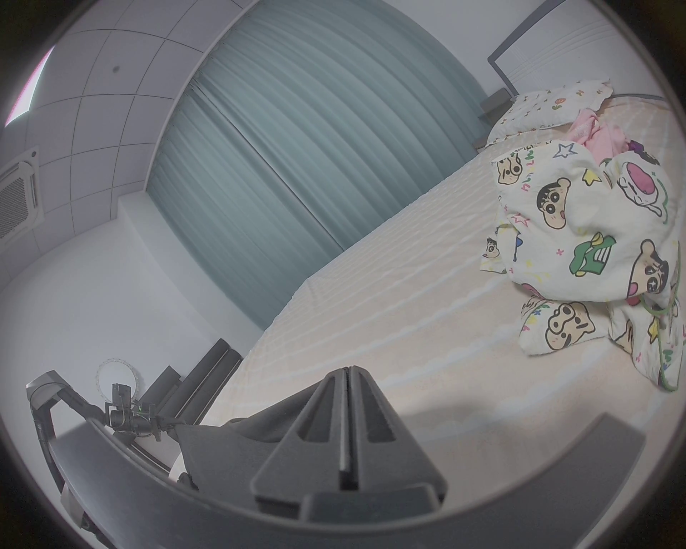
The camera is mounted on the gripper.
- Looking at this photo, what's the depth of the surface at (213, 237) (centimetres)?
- 177.8 cm
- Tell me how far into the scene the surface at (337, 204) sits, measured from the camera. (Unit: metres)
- 1.411 m
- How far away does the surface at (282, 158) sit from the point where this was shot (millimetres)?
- 1309 mm
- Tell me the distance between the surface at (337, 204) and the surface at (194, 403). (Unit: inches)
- 85.7 in
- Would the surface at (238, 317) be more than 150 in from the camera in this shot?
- no
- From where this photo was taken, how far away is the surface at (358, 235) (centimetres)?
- 149.1 cm
